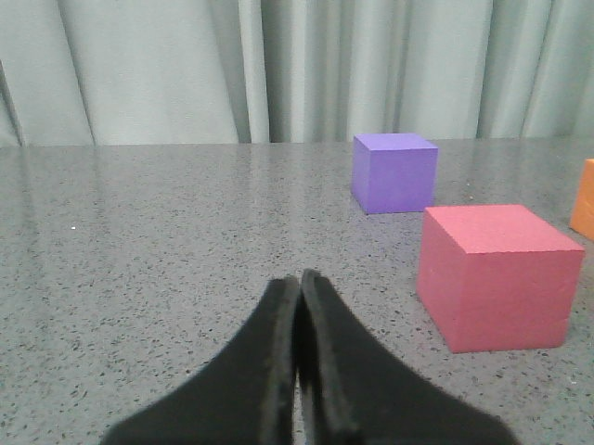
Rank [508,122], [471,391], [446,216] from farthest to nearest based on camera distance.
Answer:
[508,122] > [446,216] > [471,391]

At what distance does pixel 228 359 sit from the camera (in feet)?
0.253

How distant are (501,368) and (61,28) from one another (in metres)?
0.611

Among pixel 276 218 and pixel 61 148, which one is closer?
pixel 276 218

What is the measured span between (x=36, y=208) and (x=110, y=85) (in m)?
0.249

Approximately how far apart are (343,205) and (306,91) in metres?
0.266

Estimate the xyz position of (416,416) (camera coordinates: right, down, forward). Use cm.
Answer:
(1.6, 2.8, 6.0)

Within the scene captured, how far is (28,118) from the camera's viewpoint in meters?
0.610

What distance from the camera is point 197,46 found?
0.600 metres

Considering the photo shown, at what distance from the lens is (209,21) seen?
593mm

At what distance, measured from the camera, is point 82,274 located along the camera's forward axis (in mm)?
312

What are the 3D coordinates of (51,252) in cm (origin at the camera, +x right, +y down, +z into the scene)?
(-18.4, 3.8, 34.3)

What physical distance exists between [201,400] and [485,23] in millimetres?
668

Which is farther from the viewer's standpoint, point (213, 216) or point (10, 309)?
point (213, 216)

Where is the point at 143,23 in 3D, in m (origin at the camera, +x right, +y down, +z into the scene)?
(-0.198, -0.228, 0.587)

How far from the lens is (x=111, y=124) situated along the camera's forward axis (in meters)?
0.632

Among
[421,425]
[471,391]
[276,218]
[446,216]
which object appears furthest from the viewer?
[276,218]

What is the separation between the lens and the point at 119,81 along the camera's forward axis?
24.09 inches

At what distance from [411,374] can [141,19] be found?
615 millimetres

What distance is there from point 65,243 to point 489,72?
597mm

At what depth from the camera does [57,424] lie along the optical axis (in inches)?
7.73

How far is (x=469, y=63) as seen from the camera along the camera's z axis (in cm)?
63.9

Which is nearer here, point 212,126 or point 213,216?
point 213,216
